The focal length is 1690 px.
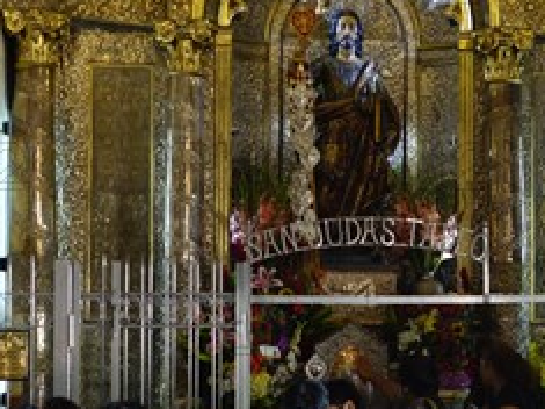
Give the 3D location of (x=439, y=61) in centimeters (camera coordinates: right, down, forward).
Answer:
(138, -118, 1398)

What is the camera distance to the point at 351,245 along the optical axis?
12.2 m

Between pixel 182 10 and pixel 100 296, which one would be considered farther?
pixel 182 10

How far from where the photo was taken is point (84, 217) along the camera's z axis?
1304 cm

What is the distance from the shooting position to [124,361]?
40.2ft

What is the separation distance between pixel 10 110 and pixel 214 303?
3477mm

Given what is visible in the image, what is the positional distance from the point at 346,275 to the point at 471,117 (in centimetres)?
160

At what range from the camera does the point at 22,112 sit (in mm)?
12629

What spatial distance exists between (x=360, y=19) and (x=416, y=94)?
31.4 inches

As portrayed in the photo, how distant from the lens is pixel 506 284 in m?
12.8

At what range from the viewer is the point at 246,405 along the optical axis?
33.3ft

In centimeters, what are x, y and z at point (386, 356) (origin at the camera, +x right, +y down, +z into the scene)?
(89, 120, 1327)

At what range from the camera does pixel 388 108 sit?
14012 mm

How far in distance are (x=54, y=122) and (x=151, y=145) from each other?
85cm

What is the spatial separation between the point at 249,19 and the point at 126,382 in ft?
10.9

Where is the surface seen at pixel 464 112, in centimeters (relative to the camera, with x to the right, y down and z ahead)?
(154, -73, 1346)

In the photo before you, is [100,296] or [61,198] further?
[61,198]

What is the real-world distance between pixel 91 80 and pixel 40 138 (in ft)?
2.53

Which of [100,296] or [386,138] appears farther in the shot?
[386,138]

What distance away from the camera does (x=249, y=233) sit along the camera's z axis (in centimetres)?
1330

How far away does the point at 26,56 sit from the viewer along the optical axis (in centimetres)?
1259
